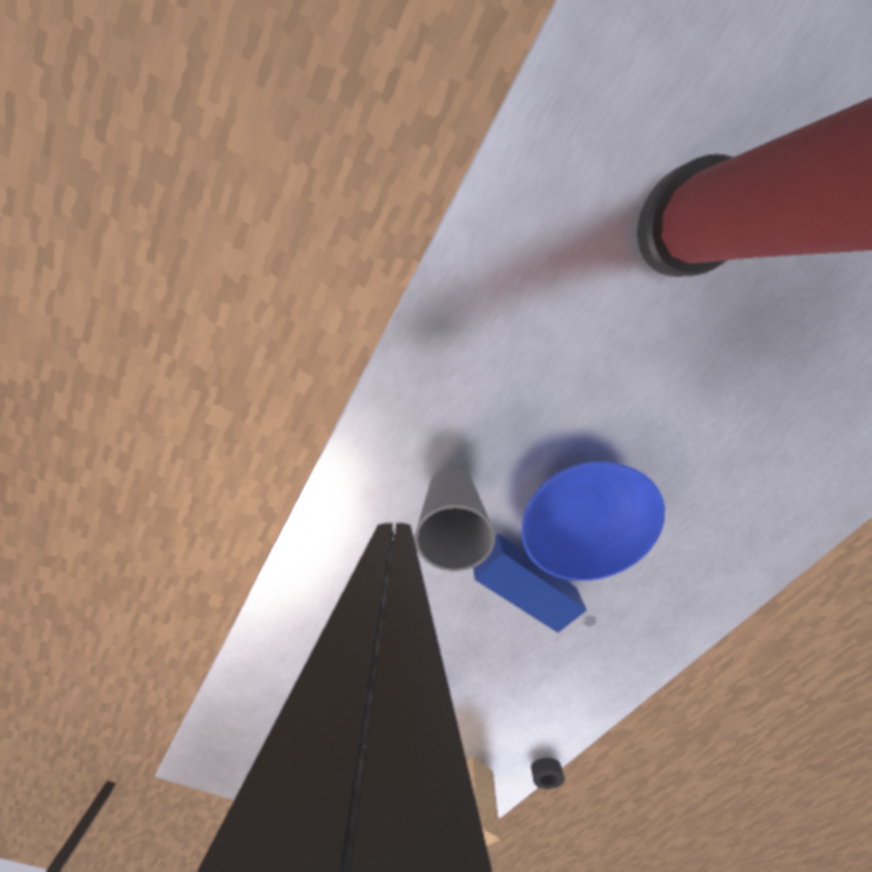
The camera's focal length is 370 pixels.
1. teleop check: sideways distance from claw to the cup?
Right by 4 cm
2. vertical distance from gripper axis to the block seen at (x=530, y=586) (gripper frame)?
Down by 26 cm
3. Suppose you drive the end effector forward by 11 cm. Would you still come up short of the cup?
Yes
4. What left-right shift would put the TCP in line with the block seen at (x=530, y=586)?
Right by 13 cm
